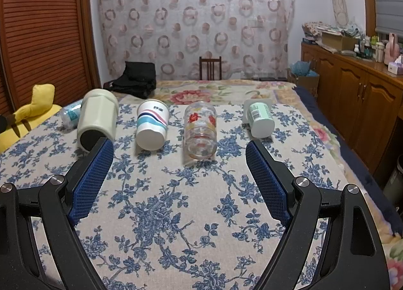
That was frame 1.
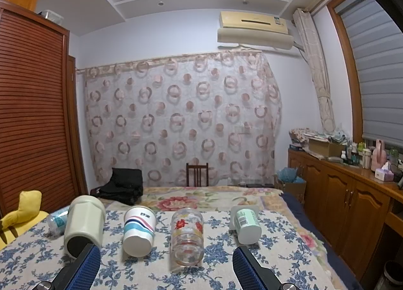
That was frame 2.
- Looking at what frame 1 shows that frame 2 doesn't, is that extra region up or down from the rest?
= down
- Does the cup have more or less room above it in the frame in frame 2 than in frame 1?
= more
